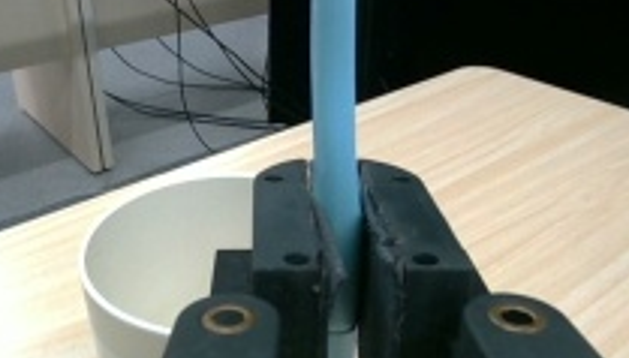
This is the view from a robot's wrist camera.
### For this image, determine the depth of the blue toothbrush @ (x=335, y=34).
about 92 millimeters

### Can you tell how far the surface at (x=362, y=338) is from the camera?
about 97 millimeters

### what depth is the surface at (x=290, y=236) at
about 86 millimeters

